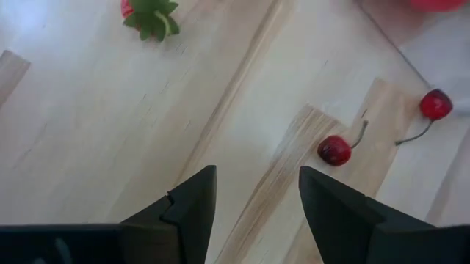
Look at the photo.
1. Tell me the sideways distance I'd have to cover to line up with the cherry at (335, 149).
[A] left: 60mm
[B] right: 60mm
B
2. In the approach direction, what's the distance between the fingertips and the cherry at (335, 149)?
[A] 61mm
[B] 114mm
A
